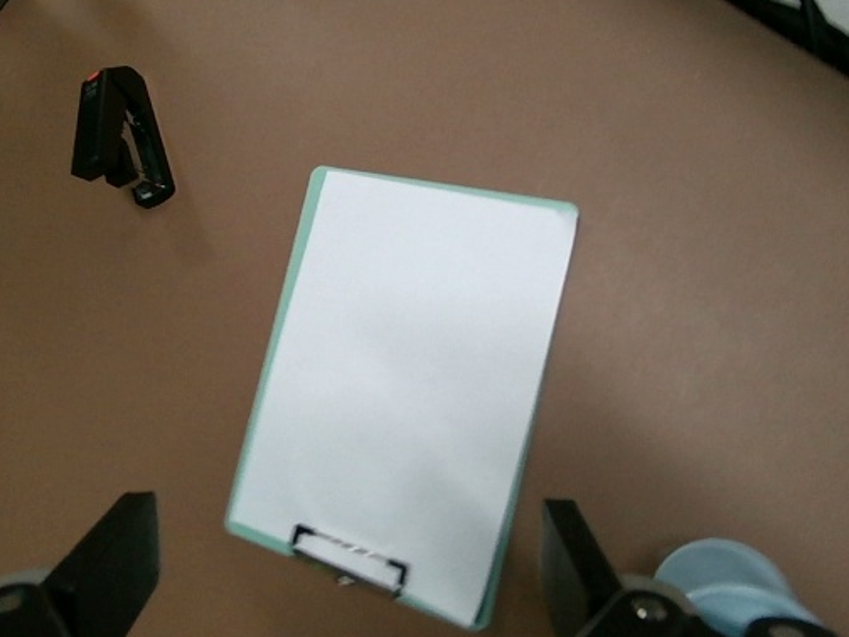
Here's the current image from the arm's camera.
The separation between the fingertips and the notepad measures 33.4 cm.
